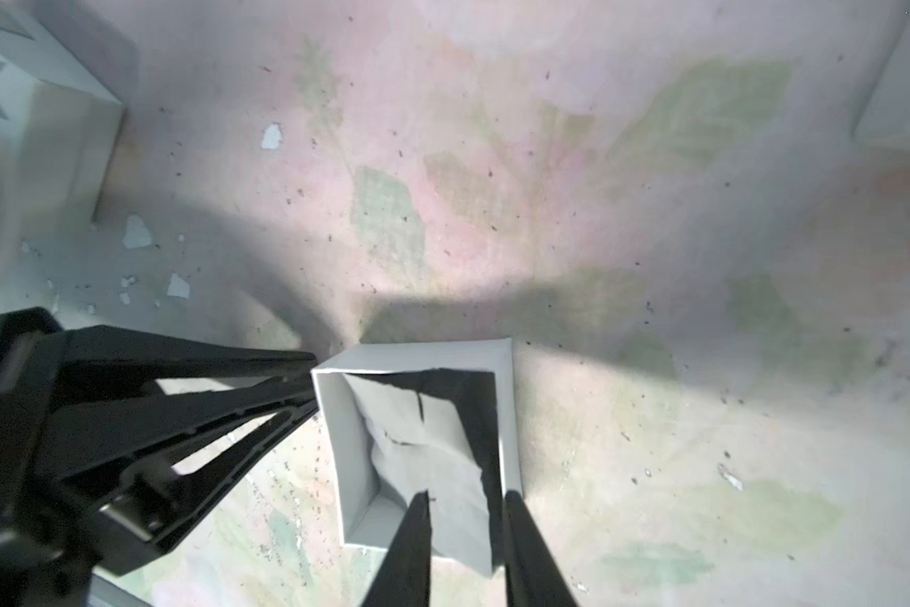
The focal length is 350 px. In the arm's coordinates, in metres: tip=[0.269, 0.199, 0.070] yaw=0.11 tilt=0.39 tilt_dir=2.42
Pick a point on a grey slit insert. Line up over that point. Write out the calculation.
Grey slit insert: at (424, 443)
Spot straight below the gripper: (498, 406)
Offset right in the image ≈ -0.021 m
Offset up in the image ≈ -0.002 m
Image right, in the arm's axes = (cos(yaw), sin(yaw)) = (cos(0.11), sin(0.11)) = (0.994, 0.110)
Image up, in the arm's axes = (-sin(yaw), cos(yaw)) = (-0.110, 0.994)
Move = offset right · image right + offset up · image up = -0.021 · (0.994, 0.110) + (-0.002) · (-0.110, 0.994) = (-0.021, -0.004) m
Goal = tip + move = (0.269, 0.199) + (-0.021, -0.004) = (0.248, 0.195) m
Distance to move = √((-0.021)² + (-0.004)²) = 0.021 m
Lined up before the move (within 0.02 m)? 0.021 ≥ 0.02, so no
